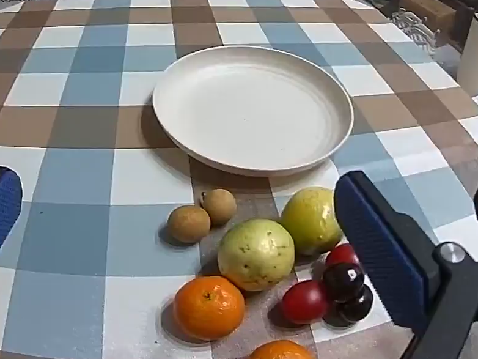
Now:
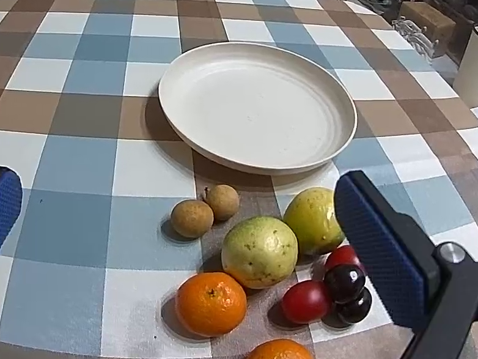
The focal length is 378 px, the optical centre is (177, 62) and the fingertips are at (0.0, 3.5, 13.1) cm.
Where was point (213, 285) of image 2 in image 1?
[209, 289]
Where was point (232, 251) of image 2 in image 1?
[227, 254]
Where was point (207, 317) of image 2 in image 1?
[205, 320]
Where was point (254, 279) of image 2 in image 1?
[250, 281]
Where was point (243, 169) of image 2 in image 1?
[240, 172]
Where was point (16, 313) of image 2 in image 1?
[20, 323]
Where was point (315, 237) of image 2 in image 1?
[312, 237]
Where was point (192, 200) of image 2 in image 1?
[189, 206]
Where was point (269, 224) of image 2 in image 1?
[264, 226]
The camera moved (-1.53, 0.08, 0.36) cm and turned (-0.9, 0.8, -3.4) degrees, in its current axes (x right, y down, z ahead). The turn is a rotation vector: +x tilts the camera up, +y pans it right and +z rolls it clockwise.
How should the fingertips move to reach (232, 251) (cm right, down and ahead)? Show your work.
In image 1: (227, 254)
Lens distortion: too large to triangulate
Depth by eye ~ 25.6 cm
Right of the camera ~ 4.2 cm
Down from the camera ~ 14.2 cm
From the fingertips = (right, down, depth) - fingertips = (4.2, 14.2, 25.6) - (0.0, 3.5, 13.1) = (4.2, 10.7, 12.5) cm
Is that point where the fingertips would close? no
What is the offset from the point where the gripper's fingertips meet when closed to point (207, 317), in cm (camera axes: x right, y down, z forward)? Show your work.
In image 1: (205, 320)
Lens distortion: too large to triangulate
Depth by eye ~ 21.9 cm
Right of the camera ~ 2.1 cm
Down from the camera ~ 17.8 cm
From the fingertips = (right, down, depth) - fingertips = (2.1, 17.8, 21.9) - (0.0, 3.5, 13.1) = (2.1, 14.3, 8.8) cm
Is that point where the fingertips would close? no
